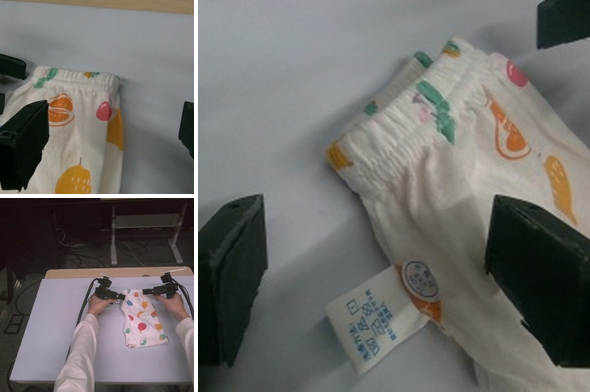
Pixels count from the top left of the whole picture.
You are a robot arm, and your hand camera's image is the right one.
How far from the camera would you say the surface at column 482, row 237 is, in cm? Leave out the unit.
11
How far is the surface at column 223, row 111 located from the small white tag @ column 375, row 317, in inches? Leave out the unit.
3
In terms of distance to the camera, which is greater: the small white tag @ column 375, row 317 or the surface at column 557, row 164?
surface at column 557, row 164
